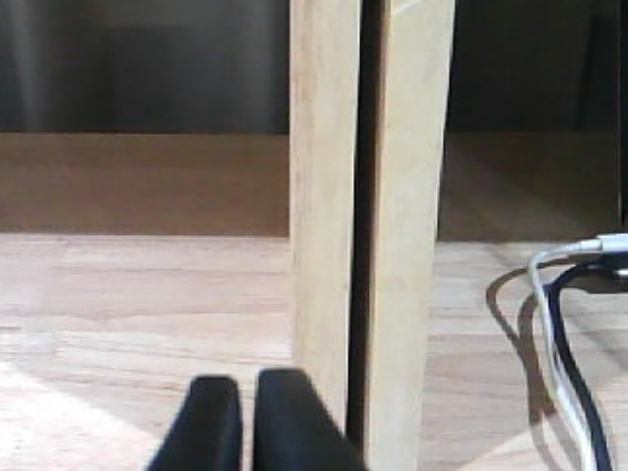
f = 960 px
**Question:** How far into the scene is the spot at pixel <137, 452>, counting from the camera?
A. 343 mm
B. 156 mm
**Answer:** A. 343 mm

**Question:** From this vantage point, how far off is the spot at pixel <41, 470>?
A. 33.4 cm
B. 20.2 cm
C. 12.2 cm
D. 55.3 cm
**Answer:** A. 33.4 cm

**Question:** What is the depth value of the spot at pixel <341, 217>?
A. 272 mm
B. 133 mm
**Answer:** A. 272 mm

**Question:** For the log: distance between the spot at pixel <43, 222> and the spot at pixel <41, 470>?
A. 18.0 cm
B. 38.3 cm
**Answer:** A. 18.0 cm

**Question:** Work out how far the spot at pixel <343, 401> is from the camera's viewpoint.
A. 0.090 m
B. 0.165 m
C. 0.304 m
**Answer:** C. 0.304 m

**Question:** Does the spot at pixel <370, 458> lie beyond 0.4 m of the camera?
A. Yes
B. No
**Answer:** B. No

